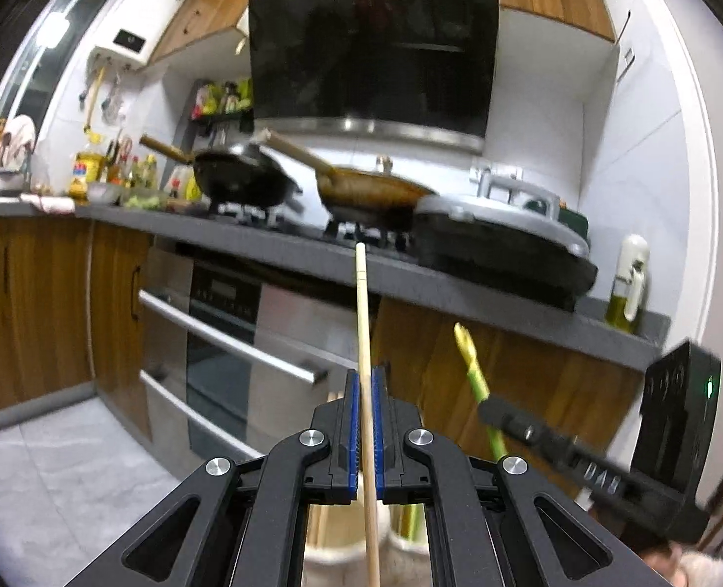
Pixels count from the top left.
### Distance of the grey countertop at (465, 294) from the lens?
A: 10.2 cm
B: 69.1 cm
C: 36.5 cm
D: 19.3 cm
C

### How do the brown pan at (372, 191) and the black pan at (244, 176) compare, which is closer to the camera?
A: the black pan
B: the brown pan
B

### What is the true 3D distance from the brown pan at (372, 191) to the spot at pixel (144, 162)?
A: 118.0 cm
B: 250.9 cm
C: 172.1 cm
A

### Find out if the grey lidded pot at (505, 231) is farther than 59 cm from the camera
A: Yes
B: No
B

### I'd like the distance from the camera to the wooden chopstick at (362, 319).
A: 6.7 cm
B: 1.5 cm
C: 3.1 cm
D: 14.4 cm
D

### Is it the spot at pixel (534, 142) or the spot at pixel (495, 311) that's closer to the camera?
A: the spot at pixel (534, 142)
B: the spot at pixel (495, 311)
B

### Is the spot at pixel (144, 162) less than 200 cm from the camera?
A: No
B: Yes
B

